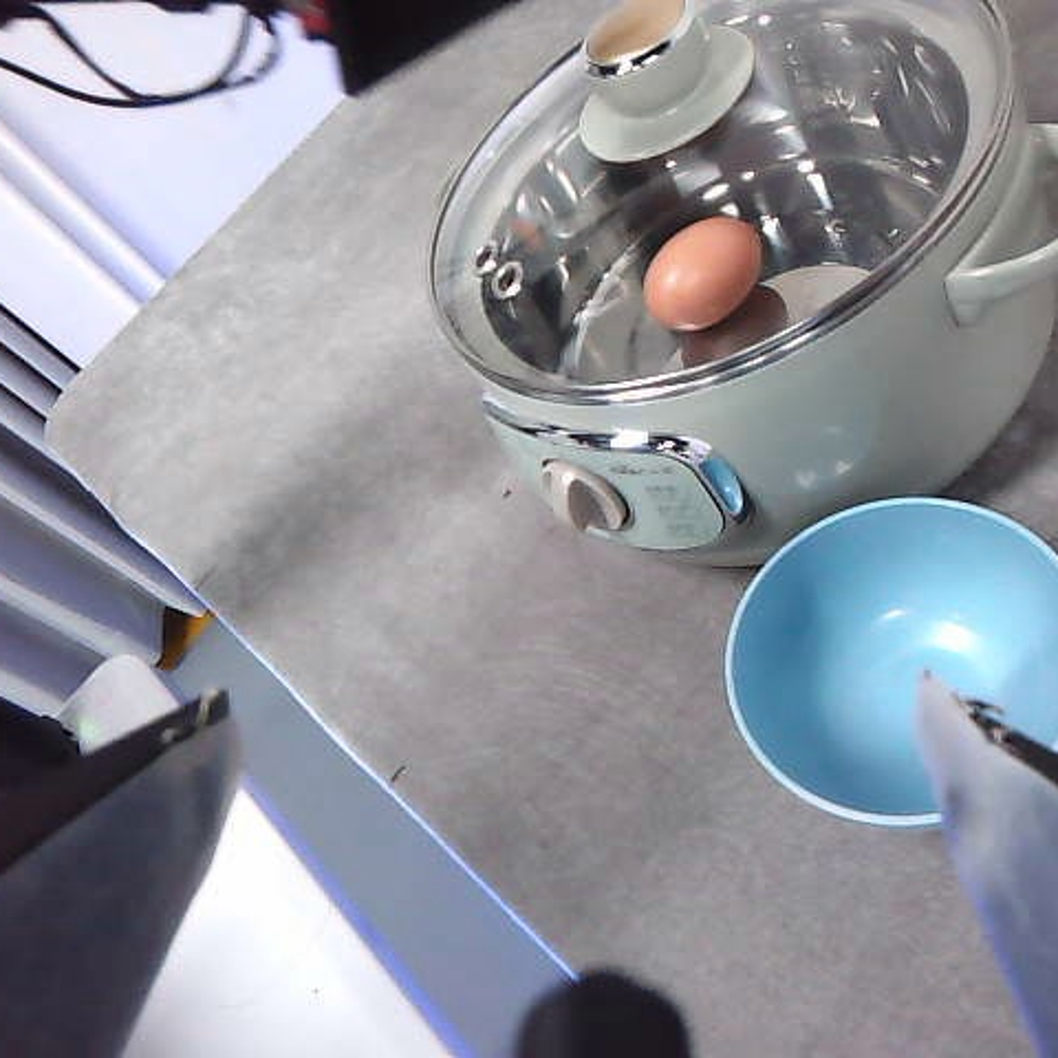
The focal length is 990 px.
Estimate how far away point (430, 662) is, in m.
0.50
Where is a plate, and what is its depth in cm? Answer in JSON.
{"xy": [907, 653], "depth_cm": 38.1}
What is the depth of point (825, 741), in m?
0.37
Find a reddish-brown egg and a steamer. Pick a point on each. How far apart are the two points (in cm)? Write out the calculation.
Reddish-brown egg: pixel (704, 270), depth ~ 43.7 cm
Steamer: pixel (792, 422), depth ~ 34.4 cm
Difference in the image plane ~ 7.9 cm
Depth difference = 43.7 - 34.4 = 9.3 cm
Total distance = sqrt(difference in the image plane**2 + depth difference**2) = sqrt(7.9**2 + 9.3**2) = 12.2 cm
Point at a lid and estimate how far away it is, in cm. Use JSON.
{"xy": [748, 179], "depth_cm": 47.9}
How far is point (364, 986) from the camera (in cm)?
42.7
